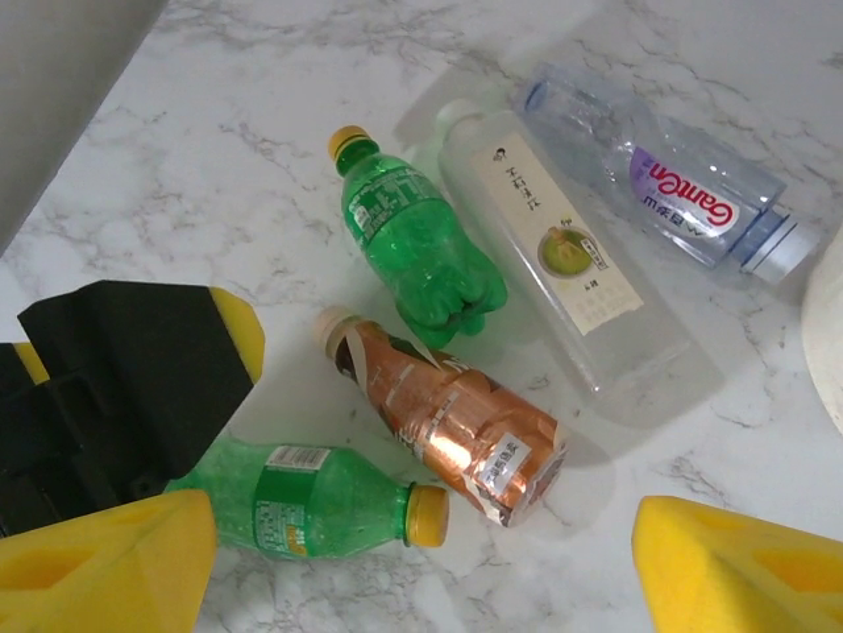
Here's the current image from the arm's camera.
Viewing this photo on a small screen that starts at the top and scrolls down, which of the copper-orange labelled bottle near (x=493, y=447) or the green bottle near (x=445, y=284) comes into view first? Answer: The green bottle
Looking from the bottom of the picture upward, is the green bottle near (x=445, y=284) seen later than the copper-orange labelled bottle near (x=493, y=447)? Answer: Yes
